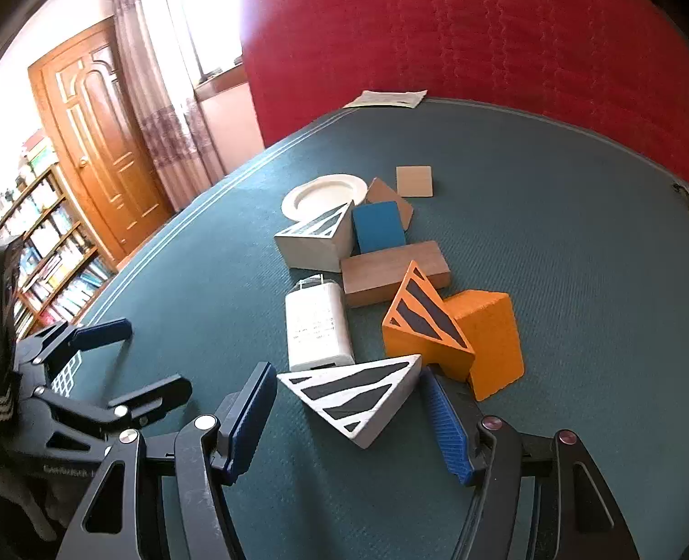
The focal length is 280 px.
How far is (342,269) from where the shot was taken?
161mm

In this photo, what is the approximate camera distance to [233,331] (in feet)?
0.540

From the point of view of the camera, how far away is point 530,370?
0.361ft

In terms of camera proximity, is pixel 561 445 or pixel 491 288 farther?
pixel 491 288

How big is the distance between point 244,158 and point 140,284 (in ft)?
5.508

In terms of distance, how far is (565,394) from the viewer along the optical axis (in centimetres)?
9.6

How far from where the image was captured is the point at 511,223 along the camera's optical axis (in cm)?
18.1

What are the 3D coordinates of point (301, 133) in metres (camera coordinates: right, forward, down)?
(-0.070, 0.410, -0.241)

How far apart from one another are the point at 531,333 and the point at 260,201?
0.263 m

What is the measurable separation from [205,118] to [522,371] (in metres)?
2.123

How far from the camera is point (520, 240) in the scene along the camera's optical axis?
168 millimetres

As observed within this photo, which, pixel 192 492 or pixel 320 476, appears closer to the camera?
pixel 192 492

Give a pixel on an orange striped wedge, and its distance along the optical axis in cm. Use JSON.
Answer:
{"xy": [426, 324], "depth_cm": 10.9}

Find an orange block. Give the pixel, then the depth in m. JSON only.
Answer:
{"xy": [494, 340], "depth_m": 0.107}

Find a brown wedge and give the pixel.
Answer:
(389,195)

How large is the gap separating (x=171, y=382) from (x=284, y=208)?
0.479 feet

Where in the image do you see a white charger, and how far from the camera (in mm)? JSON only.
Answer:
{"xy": [319, 324], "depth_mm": 129}

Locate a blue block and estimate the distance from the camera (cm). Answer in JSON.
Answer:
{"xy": [378, 226], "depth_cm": 17.6}

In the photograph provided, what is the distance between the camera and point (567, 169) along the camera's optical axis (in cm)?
22.2

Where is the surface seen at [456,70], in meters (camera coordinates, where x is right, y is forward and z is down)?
(0.216, 0.401, -0.412)

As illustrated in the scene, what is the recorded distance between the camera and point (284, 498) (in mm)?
94

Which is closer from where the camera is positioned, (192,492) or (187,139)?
(192,492)

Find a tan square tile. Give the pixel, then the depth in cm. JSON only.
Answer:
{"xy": [414, 182], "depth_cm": 22.0}
